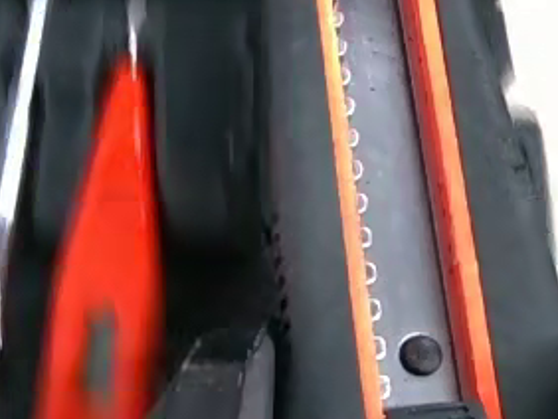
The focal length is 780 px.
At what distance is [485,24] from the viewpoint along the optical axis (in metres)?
0.114

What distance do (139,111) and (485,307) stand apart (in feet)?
0.282

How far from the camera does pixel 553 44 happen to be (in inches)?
7.67

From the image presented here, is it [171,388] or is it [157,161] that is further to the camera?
[157,161]

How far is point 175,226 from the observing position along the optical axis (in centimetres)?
14.7

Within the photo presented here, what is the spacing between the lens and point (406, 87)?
115mm

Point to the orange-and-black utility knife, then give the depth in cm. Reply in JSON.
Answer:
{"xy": [369, 277], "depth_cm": 9.9}

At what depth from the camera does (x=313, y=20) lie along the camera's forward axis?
0.115 metres

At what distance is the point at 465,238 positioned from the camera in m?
0.096

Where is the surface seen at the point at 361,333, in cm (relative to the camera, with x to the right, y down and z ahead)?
(0.9, 1.4, 8.9)

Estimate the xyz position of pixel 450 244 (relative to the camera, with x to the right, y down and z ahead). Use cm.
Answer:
(2.2, 0.4, 9.8)

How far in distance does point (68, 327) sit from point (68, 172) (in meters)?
0.032

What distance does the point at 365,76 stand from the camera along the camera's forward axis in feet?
0.382

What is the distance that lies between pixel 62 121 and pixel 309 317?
0.082 metres

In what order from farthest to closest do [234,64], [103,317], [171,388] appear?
1. [234,64]
2. [103,317]
3. [171,388]

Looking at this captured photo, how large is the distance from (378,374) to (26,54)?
0.332 feet

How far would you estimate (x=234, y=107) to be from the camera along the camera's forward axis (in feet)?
0.500
